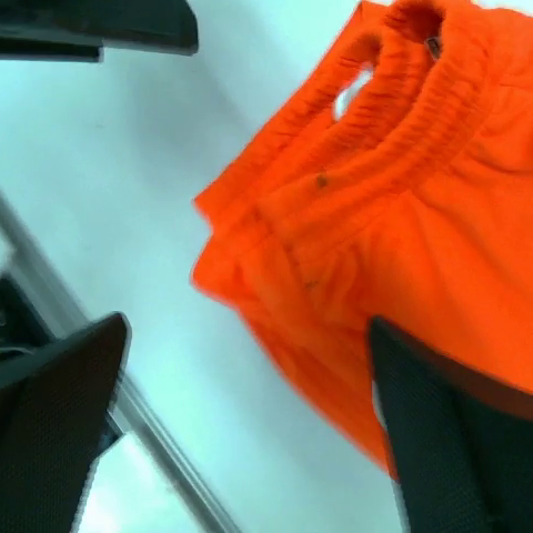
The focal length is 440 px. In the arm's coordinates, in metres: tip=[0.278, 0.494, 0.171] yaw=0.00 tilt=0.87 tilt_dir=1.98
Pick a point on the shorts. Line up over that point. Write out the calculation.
Shorts: pixel (454, 232)
Going straight down, the gripper lands at: (338, 283)
Error right in the image: about 0.060 m
Error up in the image: about 0.030 m
Image right, in the arm's axes = (cos(yaw), sin(yaw)) = (cos(0.00), sin(0.00)) = (1.000, 0.000)
Image up, in the arm's axes = (-sin(yaw), cos(yaw)) = (0.000, 1.000)
Move = error right * image right + error up * image up = 0.060 * (1.000, 0.000) + 0.030 * (0.000, 1.000) = (0.060, 0.030) m
Target = tip + move = (0.278, 0.494) + (0.060, 0.030) = (0.338, 0.524) m
Distance to move = sqrt(0.060^2 + 0.030^2) = 0.067 m
Lined up to begin with (within 0.02 m)? 0.067 >= 0.02, so no
